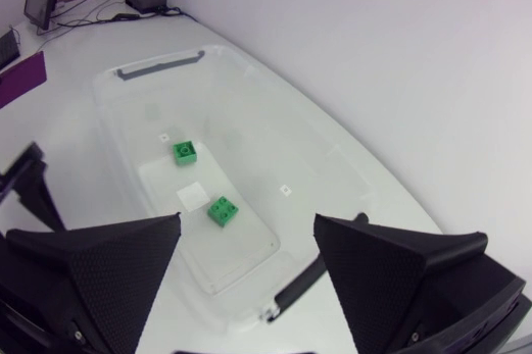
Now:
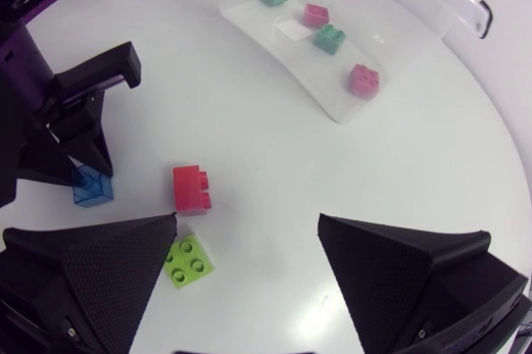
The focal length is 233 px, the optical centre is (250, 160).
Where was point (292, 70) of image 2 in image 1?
[179, 247]
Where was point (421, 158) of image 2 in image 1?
[292, 317]
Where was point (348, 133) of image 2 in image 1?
[217, 303]
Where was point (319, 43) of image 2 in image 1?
[212, 215]
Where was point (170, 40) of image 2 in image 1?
[92, 201]
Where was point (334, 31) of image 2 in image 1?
[226, 206]
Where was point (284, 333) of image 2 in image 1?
out of view
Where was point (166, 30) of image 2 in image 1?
[91, 188]
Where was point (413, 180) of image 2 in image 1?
[277, 336]
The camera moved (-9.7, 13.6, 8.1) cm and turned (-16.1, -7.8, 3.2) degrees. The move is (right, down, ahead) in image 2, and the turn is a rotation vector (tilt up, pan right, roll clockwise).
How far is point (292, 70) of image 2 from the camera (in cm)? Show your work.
Match in image 1: (179, 247)
Lens distortion: too large to triangulate
Depth ≈ 24.4 cm
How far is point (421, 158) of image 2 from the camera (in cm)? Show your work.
Match in image 1: (292, 317)
Lens distortion: too large to triangulate
Depth ≈ 22.5 cm
